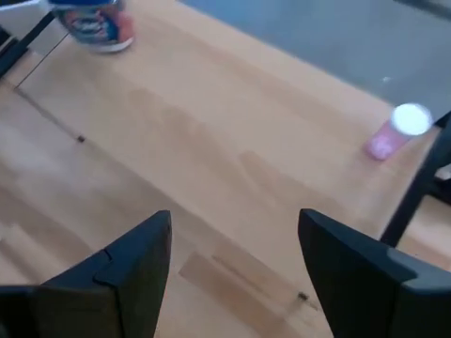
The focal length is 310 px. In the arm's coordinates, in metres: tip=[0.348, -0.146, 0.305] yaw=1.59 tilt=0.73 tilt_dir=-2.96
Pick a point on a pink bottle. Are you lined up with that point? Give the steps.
Pink bottle: pixel (408, 123)
Going straight down, the gripper lands at: (251, 258)
Gap right in the image ≈ 0.120 m
Gap up in the image ≈ 0.089 m
Image right, in the arm's axes = (cos(yaw), sin(yaw)) = (cos(1.59), sin(1.59)) = (-0.019, 1.000)
Image up, in the arm's axes = (-sin(yaw), cos(yaw)) = (-1.000, -0.019)
Move = gap right × image right + gap up × image up = 0.120 × (-0.019, 1.000) + 0.089 × (-1.000, -0.019) = (-0.091, 0.118) m
Goal = tip + move = (0.348, -0.146) + (-0.091, 0.118) = (0.257, -0.028) m
Length of the move = √((-0.091)² + 0.118²) = 0.149 m
Lined up (within 0.02 m)? 0.149 ≥ 0.02, so no
